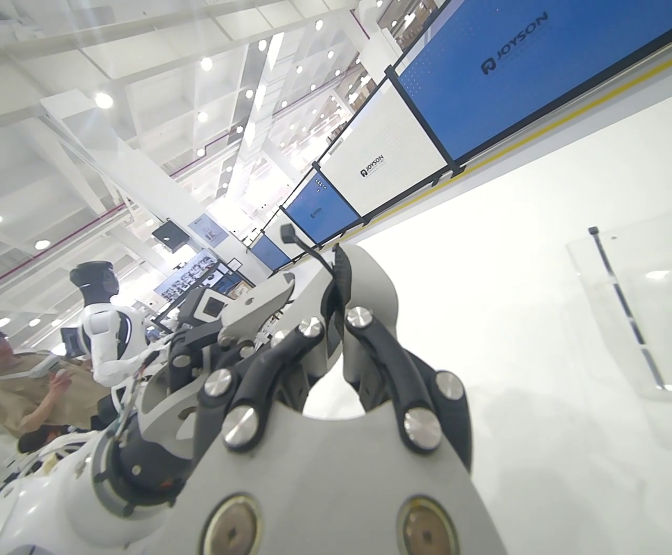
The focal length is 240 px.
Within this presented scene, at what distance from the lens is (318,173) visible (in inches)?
110.09

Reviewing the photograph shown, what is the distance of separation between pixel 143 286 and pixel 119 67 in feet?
11.177

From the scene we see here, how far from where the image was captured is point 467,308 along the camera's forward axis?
0.256 meters

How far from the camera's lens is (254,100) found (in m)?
4.883

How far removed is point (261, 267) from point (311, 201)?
74.45 inches

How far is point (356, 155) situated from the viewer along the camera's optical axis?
2.425 meters

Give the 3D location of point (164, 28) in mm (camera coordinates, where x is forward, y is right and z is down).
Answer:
(3174, -2536, -3178)

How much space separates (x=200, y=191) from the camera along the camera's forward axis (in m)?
5.128

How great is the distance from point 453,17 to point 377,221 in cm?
172.4

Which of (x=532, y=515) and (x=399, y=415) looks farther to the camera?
(x=532, y=515)

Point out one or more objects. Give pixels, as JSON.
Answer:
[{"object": "clear plastic sheet", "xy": [616, 319]}, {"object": "thin black plastic zip tie", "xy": [310, 253]}]

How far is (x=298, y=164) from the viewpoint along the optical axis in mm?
5661

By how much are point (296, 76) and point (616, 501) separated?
665.1 centimetres

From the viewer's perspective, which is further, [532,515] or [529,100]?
[529,100]

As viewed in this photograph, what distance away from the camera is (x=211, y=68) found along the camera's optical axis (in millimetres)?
3812

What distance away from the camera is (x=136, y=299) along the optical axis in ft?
14.097

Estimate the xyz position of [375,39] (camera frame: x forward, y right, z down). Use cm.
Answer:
(457.1, 49.9, -433.0)

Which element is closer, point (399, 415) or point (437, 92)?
point (399, 415)
